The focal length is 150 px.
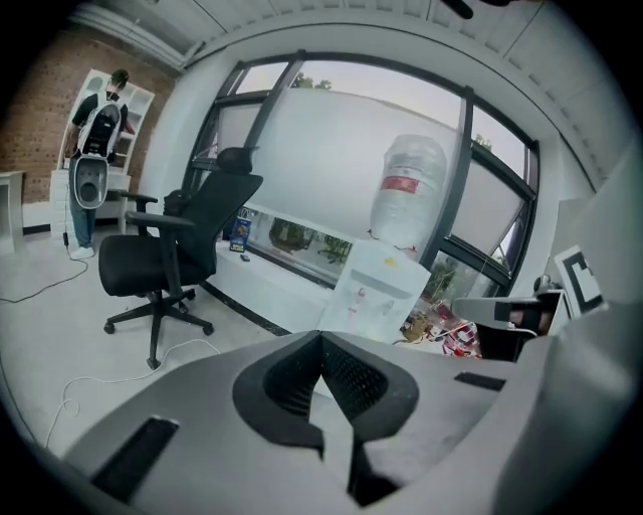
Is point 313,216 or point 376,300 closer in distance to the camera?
point 376,300

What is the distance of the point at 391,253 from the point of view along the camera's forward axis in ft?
1.594

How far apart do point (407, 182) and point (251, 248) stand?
4.137 feet

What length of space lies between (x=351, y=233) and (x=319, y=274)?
0.408 metres

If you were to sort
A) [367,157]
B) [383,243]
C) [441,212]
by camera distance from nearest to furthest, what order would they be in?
[383,243] → [441,212] → [367,157]

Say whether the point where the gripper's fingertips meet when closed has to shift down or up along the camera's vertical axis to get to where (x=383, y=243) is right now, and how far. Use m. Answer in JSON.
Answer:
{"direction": "up", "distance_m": 0.103}

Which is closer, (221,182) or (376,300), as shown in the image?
(376,300)

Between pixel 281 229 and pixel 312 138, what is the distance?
2.707 ft

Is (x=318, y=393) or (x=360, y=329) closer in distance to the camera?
(x=360, y=329)

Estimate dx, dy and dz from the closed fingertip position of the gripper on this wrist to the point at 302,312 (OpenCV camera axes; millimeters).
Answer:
(-126, 299, 824)

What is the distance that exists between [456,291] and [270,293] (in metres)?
1.550

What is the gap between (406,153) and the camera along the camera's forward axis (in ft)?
1.500

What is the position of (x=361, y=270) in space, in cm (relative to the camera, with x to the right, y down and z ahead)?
(13.9, 4.5, 51.8)

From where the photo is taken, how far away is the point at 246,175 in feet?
2.512

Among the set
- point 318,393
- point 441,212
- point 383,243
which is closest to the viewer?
point 383,243

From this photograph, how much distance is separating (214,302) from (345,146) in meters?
1.613

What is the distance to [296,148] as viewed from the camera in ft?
3.647

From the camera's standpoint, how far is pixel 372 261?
1.650ft

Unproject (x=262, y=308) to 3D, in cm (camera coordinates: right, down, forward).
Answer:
(-41.3, 36.0, 100.3)

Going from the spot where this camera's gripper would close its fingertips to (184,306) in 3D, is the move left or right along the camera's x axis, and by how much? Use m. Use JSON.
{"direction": "left", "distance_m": 0.750}

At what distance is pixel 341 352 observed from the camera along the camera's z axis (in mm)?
78

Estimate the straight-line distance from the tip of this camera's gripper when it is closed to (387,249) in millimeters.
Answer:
448

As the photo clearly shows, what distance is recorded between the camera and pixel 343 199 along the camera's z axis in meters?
1.106

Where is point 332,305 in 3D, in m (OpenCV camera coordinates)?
(0.041, 0.186, 0.572)

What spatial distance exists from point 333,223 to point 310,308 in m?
0.648

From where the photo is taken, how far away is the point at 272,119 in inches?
43.41

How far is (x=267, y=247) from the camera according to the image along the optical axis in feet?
4.449
